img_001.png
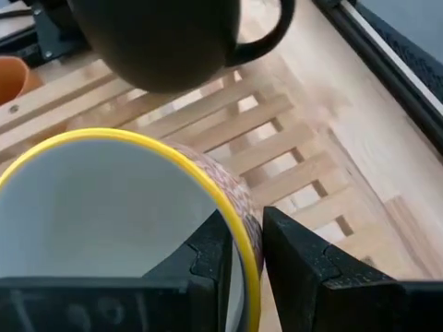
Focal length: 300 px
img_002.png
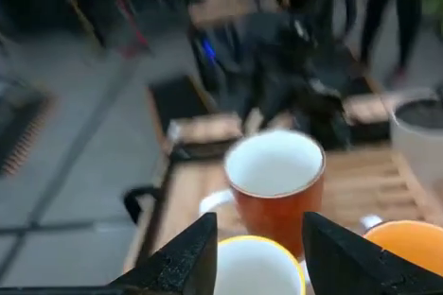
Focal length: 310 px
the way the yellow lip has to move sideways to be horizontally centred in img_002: left.
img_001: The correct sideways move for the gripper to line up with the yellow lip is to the left.
